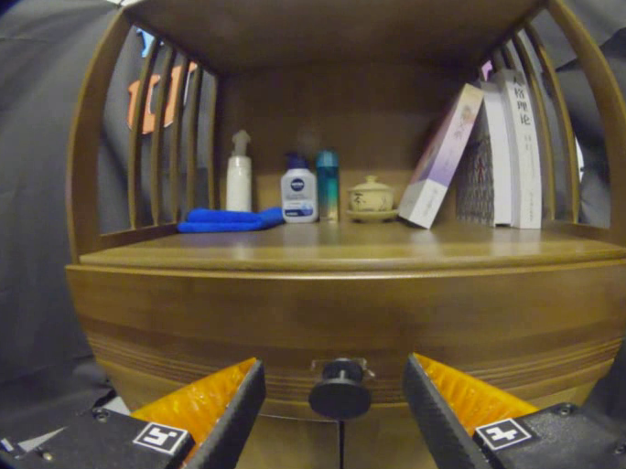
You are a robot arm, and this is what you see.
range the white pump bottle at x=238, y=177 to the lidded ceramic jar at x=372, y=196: 24.0 centimetres.
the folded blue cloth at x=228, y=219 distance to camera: 41.0 centimetres.
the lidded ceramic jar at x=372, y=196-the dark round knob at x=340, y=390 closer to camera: The dark round knob.
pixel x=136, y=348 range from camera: 21.4 centimetres.
